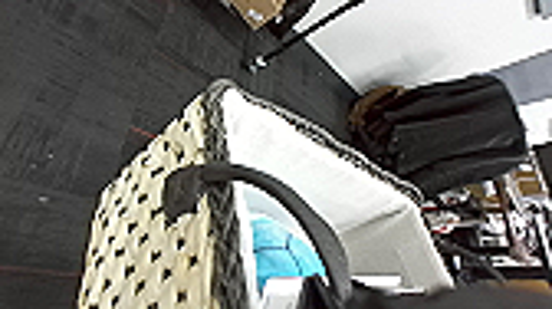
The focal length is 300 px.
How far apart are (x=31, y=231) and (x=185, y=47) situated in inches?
32.55

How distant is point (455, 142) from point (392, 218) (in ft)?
4.048

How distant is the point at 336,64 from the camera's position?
6.316ft

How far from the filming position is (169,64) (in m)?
1.101

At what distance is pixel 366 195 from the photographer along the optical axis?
39.8 centimetres

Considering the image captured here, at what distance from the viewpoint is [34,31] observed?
789 millimetres

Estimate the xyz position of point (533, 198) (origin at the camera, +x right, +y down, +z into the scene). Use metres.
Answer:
(1.743, 0.239, 1.952)

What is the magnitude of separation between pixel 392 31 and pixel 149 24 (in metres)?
1.296

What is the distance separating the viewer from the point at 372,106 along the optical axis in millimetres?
2055

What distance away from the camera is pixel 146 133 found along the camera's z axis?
0.969m

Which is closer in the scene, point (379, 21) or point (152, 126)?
point (152, 126)

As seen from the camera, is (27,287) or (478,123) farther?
(478,123)

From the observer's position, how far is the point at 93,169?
82.3cm

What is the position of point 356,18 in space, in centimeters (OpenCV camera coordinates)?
(45.9, -79.0, 160.2)

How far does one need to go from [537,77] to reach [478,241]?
2.014m

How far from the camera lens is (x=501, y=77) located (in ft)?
6.238

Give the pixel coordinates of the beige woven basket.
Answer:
[156,218]

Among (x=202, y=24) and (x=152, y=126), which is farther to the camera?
(x=202, y=24)
